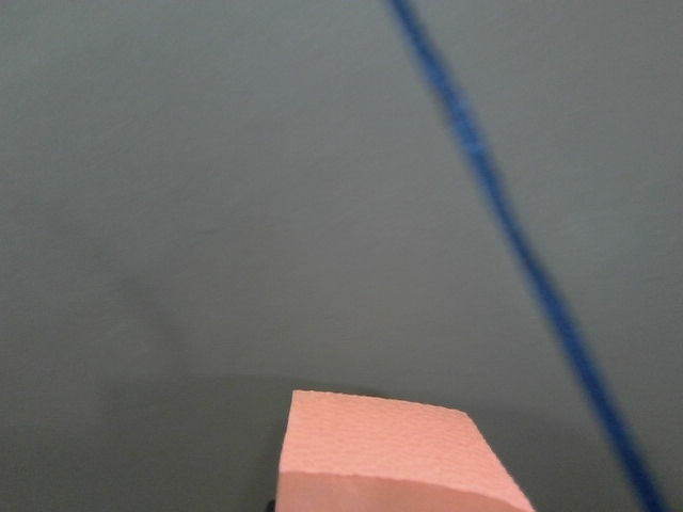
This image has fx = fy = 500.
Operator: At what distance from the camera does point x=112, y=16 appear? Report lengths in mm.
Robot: 206
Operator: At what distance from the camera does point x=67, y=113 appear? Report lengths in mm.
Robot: 205
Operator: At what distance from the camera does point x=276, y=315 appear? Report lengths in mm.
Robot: 216
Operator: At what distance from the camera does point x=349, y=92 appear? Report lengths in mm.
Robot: 220
